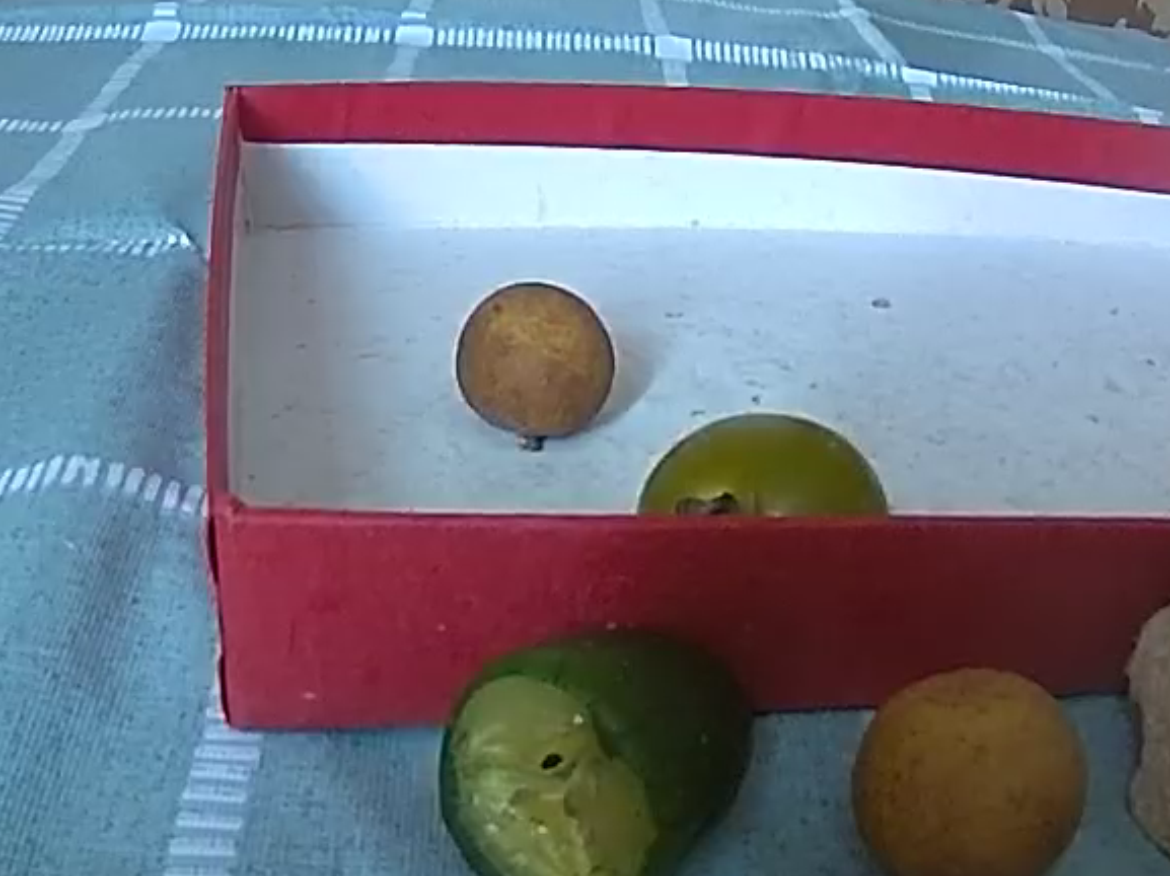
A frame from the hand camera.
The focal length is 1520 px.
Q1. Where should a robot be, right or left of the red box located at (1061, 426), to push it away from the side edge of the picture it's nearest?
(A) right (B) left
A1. A

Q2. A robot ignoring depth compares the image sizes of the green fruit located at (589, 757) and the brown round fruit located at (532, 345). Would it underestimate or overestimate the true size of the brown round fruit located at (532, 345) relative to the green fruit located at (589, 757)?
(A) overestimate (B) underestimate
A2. B

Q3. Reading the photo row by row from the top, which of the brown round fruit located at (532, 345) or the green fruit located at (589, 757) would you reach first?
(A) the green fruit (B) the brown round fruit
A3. B

